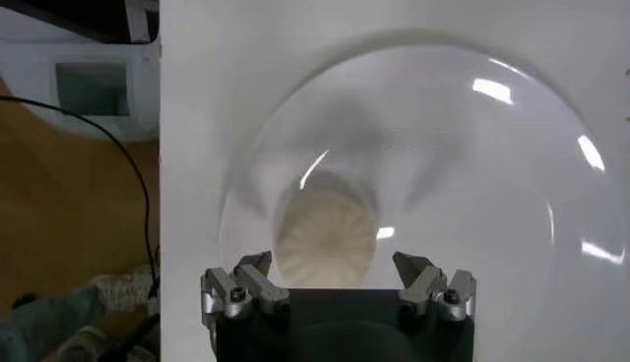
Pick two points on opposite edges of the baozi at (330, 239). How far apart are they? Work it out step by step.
Real size ≈ 8.4 cm
Endpoints: (276, 239), (375, 239)
Size in pixels = 375 − 276 = 99 px
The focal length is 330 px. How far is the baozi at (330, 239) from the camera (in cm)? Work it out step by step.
Depth = focal length × real size / size in pixels = 330 × 8.4 / 99 = 28.0 cm
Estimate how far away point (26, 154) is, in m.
1.052
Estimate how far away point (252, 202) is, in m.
0.260
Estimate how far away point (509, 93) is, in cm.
25.5
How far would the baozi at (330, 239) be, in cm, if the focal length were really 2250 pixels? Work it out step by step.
Depth = focal length × real size / size in pixels = 2250 × 8.4 / 99 = 190.9 cm
